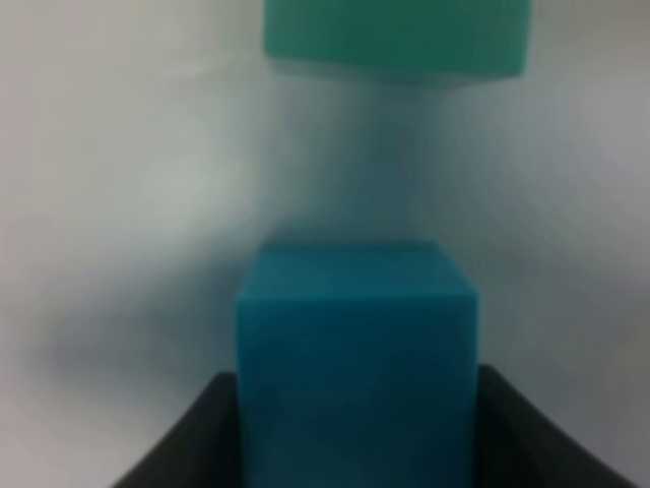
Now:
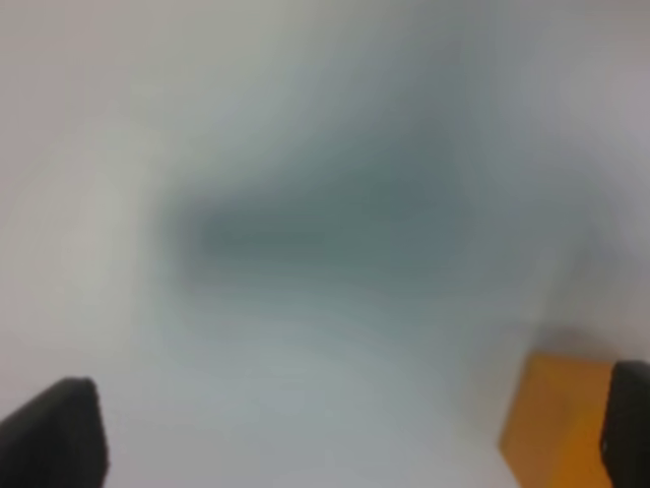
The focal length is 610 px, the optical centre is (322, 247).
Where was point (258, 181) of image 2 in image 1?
out of view
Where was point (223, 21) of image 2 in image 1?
out of view
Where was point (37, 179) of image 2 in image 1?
out of view
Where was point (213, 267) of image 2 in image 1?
out of view
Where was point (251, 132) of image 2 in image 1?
out of view
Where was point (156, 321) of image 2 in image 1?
out of view
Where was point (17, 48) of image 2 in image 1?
out of view
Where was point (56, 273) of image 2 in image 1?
out of view
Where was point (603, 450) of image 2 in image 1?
on the gripper
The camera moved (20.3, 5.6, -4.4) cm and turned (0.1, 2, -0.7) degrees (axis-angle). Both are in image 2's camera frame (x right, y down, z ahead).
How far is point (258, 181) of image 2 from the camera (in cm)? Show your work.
Match in image 1: out of view, so can't triangulate
Depth by eye ≈ 19.9 cm
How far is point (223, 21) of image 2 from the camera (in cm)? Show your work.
Match in image 1: out of view, so can't triangulate
Depth by eye ≈ 19.0 cm
